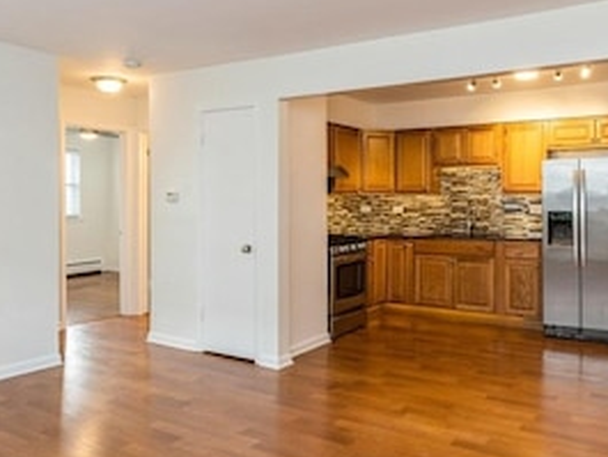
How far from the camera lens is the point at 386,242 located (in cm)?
706

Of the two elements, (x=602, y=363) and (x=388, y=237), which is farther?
(x=388, y=237)

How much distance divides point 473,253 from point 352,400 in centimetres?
299

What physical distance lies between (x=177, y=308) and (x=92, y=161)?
20.5ft

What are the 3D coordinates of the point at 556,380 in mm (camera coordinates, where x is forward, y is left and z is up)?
(4492, -1888, -1122)

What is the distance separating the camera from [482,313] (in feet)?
21.4

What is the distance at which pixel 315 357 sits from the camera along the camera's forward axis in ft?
17.1

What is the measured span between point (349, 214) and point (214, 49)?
3.31 meters

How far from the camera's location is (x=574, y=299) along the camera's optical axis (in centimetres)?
578

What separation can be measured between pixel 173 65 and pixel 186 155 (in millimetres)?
810

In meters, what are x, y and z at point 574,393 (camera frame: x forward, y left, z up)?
(4.17, -1.88, -1.14)

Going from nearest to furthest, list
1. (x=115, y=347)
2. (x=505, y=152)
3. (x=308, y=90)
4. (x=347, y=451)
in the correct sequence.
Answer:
(x=347, y=451) < (x=308, y=90) < (x=115, y=347) < (x=505, y=152)

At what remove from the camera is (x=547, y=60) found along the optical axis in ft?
12.0

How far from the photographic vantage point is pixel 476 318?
21.7 ft

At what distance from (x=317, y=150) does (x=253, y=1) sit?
7.11 feet

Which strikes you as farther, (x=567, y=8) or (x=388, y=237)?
(x=388, y=237)

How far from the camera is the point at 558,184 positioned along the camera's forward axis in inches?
227

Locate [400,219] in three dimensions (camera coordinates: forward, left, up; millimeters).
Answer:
(7660, -1245, 134)

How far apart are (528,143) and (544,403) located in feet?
10.7

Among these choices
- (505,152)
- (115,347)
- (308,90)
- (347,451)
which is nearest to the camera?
(347,451)

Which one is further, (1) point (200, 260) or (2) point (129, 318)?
(2) point (129, 318)

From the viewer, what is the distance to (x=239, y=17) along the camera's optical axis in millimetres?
3790

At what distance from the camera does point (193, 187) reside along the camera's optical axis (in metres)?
5.42
